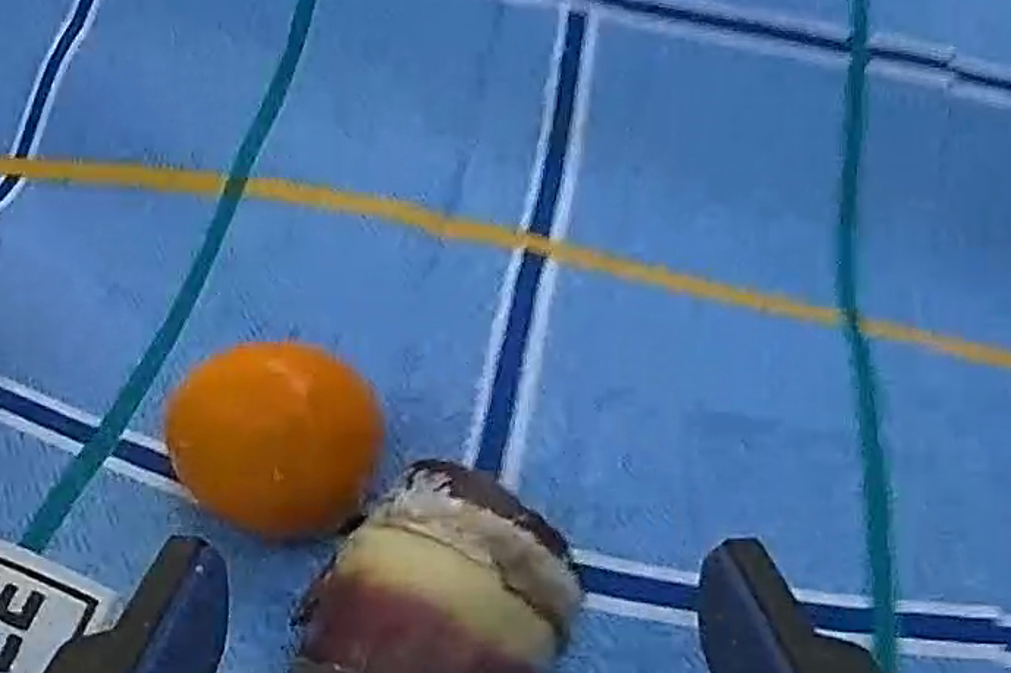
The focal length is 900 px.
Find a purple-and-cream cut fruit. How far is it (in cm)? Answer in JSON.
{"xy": [435, 623], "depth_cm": 11.7}
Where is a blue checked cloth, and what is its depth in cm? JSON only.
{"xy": [597, 126], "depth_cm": 22.8}
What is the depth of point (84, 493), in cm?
16.4
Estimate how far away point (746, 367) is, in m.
0.188
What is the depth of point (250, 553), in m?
0.157
